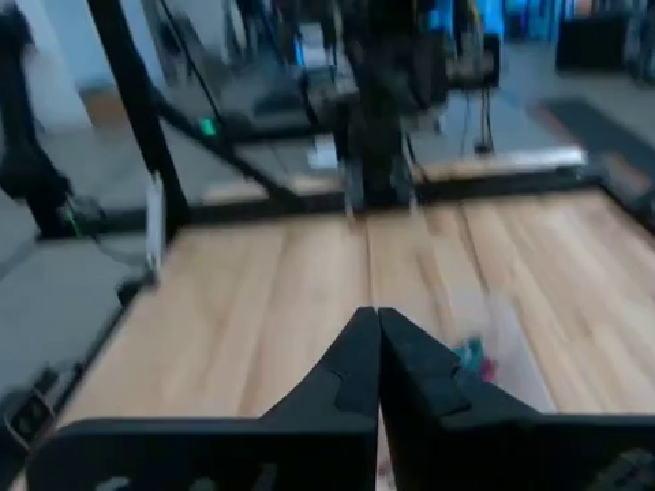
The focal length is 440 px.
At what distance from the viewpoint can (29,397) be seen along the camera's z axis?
1.427ft

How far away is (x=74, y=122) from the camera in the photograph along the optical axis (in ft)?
15.404

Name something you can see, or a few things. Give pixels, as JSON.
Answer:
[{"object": "cables", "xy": [475, 358]}]

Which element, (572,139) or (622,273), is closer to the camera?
(622,273)

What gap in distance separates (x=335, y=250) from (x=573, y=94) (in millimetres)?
3827

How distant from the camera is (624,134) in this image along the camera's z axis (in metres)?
2.865

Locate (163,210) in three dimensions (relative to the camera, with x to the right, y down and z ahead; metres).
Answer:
(-0.281, -0.059, 0.765)

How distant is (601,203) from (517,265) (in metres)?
0.225

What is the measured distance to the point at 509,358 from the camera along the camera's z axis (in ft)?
1.476

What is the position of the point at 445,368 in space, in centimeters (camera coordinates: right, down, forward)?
(1.9, 2.0, 7.2)

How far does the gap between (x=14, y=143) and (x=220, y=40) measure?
391.4 cm

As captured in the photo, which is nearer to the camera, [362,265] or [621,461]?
[621,461]

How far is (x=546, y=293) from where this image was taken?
52.5 centimetres

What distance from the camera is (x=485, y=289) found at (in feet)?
1.792

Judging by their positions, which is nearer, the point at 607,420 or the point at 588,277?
the point at 607,420

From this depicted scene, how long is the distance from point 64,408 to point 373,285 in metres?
0.379

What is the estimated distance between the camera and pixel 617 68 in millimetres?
3774

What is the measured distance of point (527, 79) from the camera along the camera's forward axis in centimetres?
404.1
